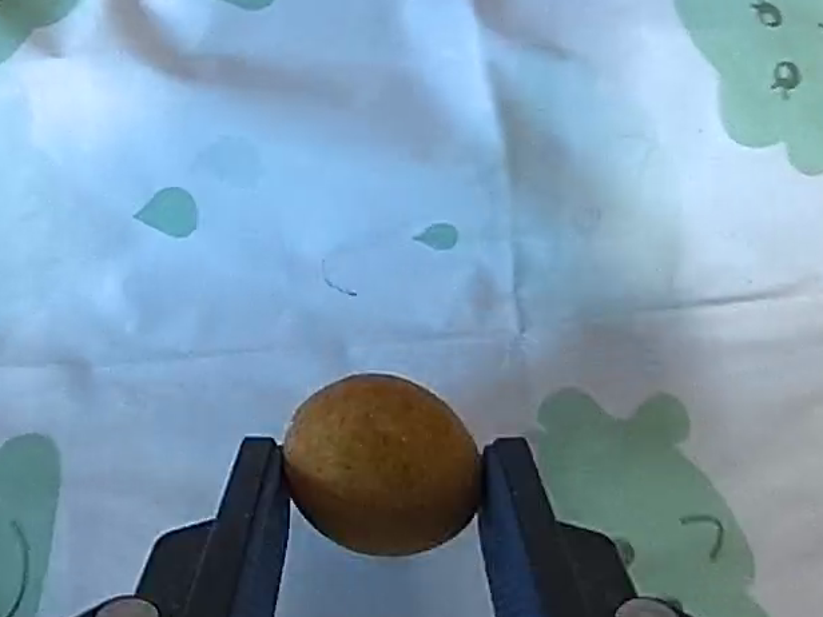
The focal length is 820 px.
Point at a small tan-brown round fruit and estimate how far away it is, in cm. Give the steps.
Location: (384, 484)
Opposite edges: (283, 464), (480, 464)
Span in pixels = 480 - 283 = 197 px
Real span: about 2.8 cm
Depth = focal length * real span / span in pixels = 820 * 2.8 / 197 = 11.7 cm
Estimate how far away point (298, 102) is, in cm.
16.2
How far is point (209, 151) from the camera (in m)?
0.164
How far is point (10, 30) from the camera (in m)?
0.166
